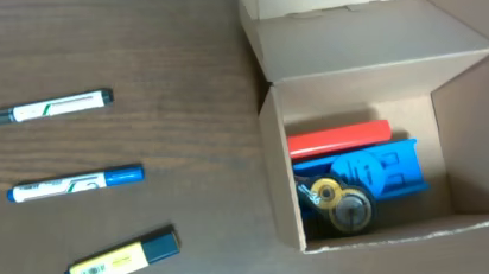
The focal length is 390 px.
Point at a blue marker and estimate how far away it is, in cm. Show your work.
Location: (75, 182)
Edge pixels: (7, 195), (144, 171)
Apparent size = √((144 - 7)² + (195 - 171)²) = 139 px
Actual size ≈ 14.0 cm
Depth = focal length × actual size / apparent size = 390 × 14.0 / 139 = 39.3 cm
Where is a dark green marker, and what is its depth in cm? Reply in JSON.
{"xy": [46, 108], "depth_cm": 39.6}
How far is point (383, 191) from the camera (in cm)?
37.5
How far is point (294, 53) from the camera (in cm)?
33.5
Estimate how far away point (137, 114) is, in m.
0.407
